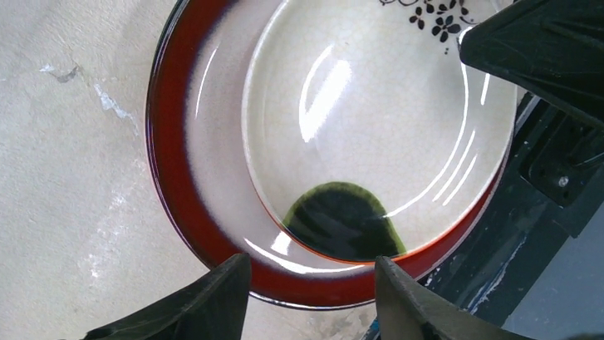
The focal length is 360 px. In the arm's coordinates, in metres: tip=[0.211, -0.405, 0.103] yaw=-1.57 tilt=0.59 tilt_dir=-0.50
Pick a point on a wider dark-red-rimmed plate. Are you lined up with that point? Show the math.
Wider dark-red-rimmed plate: at (225, 226)
Going straight down, the gripper lands at: (294, 230)
Offset right in the image ≈ -0.032 m
Offset up in the image ≈ -0.002 m
Image right, in the arm's axes = (cos(yaw), sin(yaw)) = (cos(-1.57), sin(-1.57)) = (0.001, -1.000)
Image up, in the arm's axes = (-sin(yaw), cos(yaw)) = (1.000, 0.001)
Move = offset right * image right + offset up * image up = -0.032 * (0.001, -1.000) + (-0.002) * (1.000, 0.001) = (-0.002, 0.032) m
Goal = tip + move = (0.211, -0.405) + (-0.002, 0.032) = (0.209, -0.373) m
Length of the move = sqrt((-0.002)^2 + 0.032^2) = 0.032 m
Lined up (within 0.02 m)? 0.032 >= 0.02, so no
